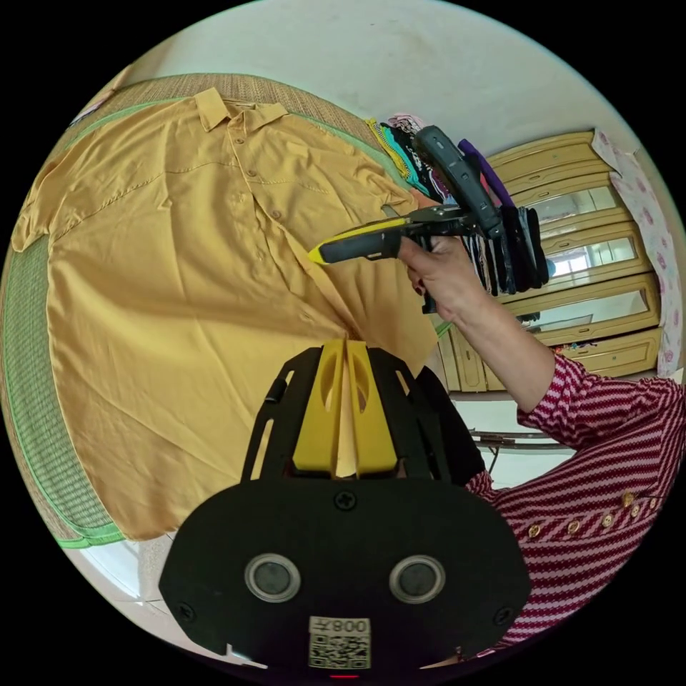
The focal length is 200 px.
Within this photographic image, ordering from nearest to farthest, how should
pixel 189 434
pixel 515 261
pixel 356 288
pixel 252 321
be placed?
pixel 189 434, pixel 252 321, pixel 356 288, pixel 515 261

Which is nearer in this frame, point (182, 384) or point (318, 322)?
point (182, 384)

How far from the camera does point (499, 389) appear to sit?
1290 millimetres

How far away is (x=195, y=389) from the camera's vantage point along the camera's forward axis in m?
0.148

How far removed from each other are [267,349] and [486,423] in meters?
1.833

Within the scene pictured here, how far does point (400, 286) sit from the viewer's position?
1.144ft

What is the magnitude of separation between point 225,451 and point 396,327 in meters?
0.280

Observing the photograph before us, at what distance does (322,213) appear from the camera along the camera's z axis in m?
0.278

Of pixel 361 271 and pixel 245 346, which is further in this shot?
pixel 361 271

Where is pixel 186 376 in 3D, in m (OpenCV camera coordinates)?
(-0.144, 0.024, 0.145)

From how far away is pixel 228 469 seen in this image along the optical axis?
148mm

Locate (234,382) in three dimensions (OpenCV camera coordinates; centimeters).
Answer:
(-10.5, 3.1, 17.0)

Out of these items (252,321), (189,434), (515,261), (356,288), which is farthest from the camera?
(515,261)

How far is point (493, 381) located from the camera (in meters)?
1.303

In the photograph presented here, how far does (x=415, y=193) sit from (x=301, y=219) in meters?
0.496

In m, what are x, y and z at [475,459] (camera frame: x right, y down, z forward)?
(0.254, 0.217, 0.318)

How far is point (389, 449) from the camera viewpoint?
66 mm

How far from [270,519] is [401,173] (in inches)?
34.08

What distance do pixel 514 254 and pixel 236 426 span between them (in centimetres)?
108.0

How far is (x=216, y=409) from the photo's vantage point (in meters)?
0.155

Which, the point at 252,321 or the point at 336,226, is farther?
the point at 336,226

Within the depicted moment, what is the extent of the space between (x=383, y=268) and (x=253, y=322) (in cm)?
23.9

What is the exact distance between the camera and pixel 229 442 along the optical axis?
0.155 metres
